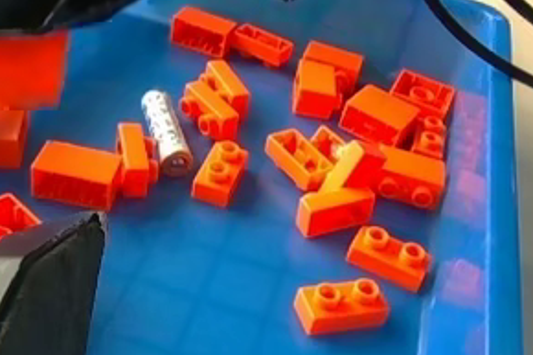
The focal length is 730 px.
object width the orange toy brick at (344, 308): 17 millimetres
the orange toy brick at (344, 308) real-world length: 32 millimetres
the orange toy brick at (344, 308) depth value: 252 millimetres
